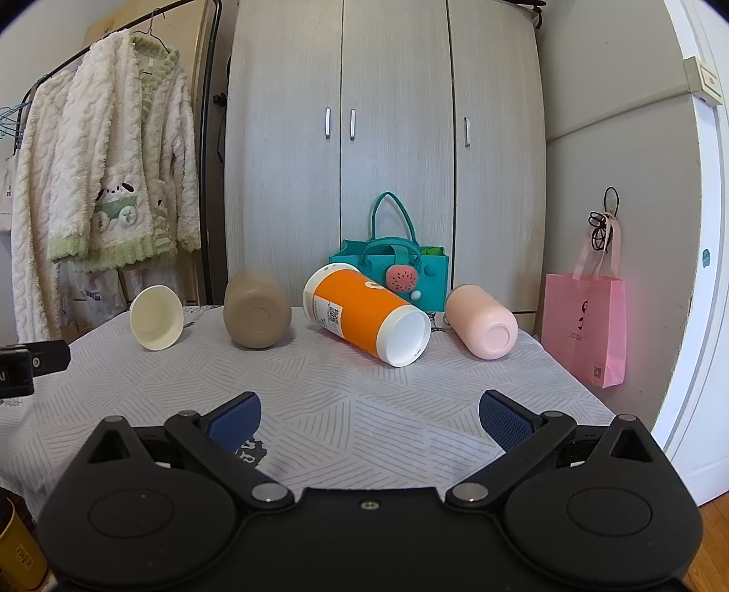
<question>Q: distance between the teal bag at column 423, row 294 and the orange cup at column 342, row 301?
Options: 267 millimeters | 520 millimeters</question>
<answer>520 millimeters</answer>
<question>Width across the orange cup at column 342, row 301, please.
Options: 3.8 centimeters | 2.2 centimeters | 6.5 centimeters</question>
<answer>6.5 centimeters</answer>
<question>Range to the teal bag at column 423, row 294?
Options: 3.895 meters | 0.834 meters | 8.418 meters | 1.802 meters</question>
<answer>0.834 meters</answer>
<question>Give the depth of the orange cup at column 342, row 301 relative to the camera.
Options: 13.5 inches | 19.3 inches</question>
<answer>13.5 inches</answer>
